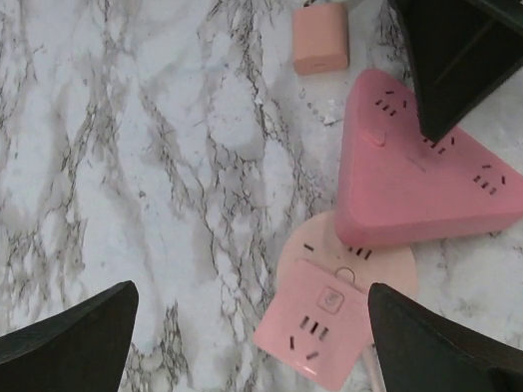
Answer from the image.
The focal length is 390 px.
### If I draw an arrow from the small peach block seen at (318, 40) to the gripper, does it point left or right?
left

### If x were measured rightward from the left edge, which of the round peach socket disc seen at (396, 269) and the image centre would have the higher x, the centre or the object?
the object

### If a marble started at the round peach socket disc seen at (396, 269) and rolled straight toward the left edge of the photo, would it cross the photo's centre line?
yes

